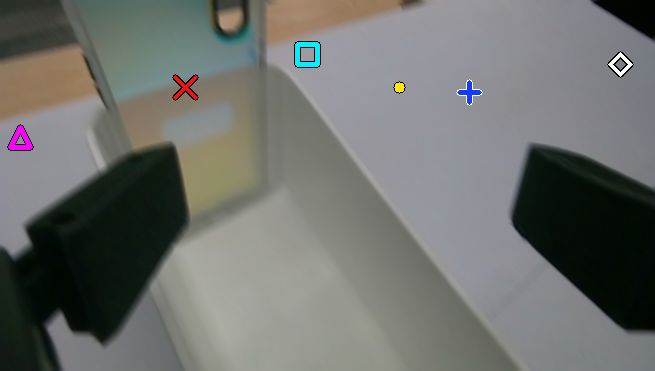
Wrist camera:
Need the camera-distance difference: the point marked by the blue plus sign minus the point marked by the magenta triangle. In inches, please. 4.1 inches
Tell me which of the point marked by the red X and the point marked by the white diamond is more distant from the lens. the point marked by the white diamond
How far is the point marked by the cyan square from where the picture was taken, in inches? 13.2 inches
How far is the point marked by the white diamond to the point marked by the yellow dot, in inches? 12.4 inches
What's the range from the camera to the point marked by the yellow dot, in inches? 12.9 inches
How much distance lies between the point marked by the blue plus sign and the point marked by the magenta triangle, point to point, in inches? 15.1 inches
